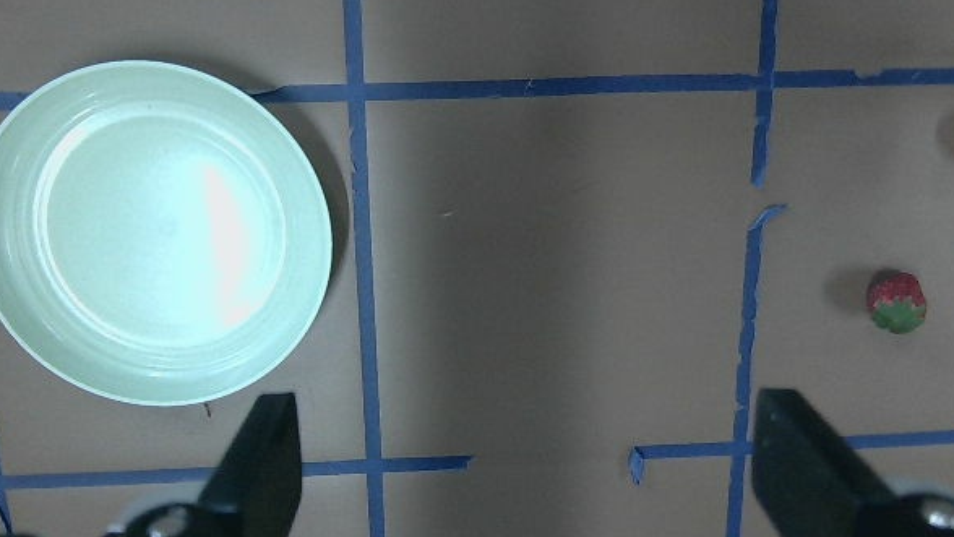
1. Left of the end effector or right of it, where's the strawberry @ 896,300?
right
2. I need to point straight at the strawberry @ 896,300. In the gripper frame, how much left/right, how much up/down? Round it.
right 24 cm; down 7 cm
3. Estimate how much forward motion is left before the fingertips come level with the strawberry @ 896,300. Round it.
29 cm
